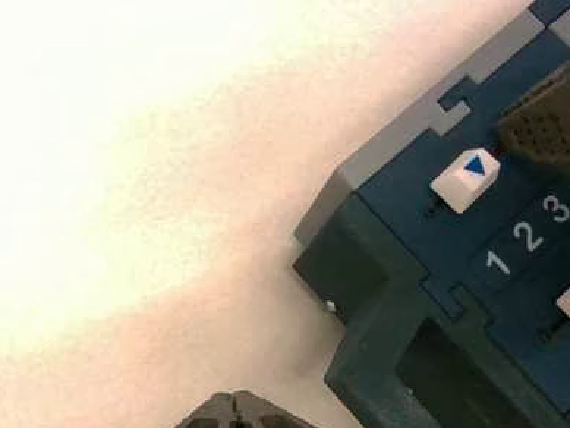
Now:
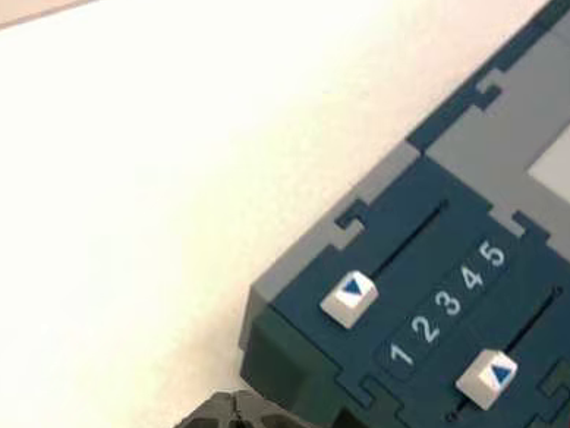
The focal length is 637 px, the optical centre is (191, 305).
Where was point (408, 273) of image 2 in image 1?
[516, 169]
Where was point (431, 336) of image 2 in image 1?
[533, 245]
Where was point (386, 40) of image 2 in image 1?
out of view
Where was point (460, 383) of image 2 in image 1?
[562, 301]
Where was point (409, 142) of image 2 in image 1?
[533, 13]
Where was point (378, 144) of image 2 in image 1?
[467, 17]
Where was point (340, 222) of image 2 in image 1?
[443, 101]
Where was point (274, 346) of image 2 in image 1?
[354, 240]
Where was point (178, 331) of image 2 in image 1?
[224, 213]
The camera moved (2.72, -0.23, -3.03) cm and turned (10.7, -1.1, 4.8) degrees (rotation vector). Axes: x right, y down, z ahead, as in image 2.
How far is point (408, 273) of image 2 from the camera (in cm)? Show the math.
Match in image 1: (516, 169)
Lens distortion: small
With the camera's turn undone = (516, 169) rotated by (-10.7, 1.1, -4.8) degrees = (516, 263)
Shift in x = 516 - 408 = 108 px
Pixels from centre = 516 - 191 = 325 px
Depth = (focal length × move right - pixels from centre × move ahead) / shift = (637 × 2.72 - 325 × (-3.03)) / 108 = (1732.64 - (-984.75)) / 108 = 2717.39 / 108 = 25.2 cm
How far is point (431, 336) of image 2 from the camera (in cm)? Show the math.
Match in image 1: (533, 245)
Lens distortion: small
With the camera's turn undone = (533, 245) rotated by (-10.7, 1.1, -4.8) degrees = (546, 335)
Shift in x = 546 - 431 = 115 px
Pixels from centre = 546 - 191 = 355 px
Depth = (focal length × move right - pixels from centre × move ahead) / shift = (637 × 2.72 - 355 × (-3.03)) / 115 = (1732.64 - (-1075.65)) / 115 = 2808.29 / 115 = 24.4 cm
